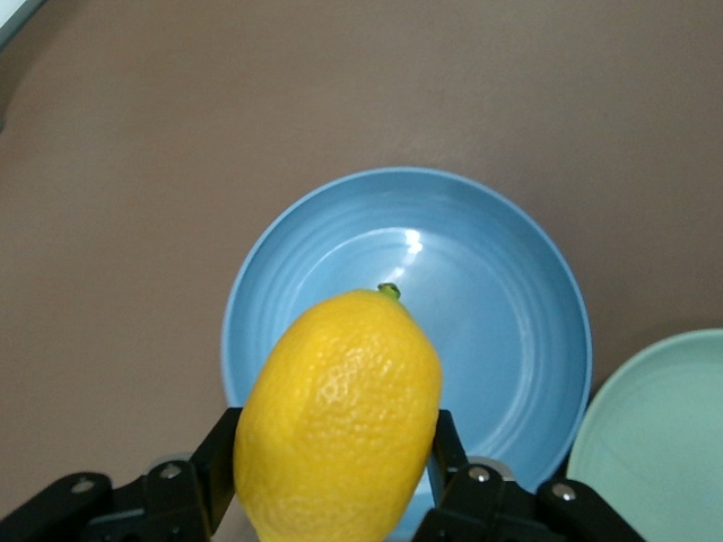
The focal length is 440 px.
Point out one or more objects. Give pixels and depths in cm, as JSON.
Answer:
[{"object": "bare blue plate", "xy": [496, 328], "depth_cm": 25.5}, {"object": "lemon", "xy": [339, 417], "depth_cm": 11.4}]

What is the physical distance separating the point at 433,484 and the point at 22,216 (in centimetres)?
29.5

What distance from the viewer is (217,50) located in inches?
12.19

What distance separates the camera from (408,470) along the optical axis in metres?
0.119

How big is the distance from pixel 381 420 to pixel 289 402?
2.5cm

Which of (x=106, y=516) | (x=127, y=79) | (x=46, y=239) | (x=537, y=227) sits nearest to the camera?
(x=106, y=516)

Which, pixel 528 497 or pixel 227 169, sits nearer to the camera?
pixel 528 497

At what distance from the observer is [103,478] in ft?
0.353

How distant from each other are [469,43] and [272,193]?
0.592 feet

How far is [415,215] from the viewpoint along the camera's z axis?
0.268m

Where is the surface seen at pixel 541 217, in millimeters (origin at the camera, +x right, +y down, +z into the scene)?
(113, -38, 280)

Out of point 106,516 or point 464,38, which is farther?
point 464,38

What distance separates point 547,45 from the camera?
315 mm

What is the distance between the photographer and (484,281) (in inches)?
10.34

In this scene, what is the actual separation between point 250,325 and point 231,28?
0.725ft

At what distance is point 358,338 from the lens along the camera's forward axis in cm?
12.6

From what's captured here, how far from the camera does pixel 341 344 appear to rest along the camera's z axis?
12.4cm

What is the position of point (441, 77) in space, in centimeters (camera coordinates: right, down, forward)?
(5.3, -14.0, 30.6)
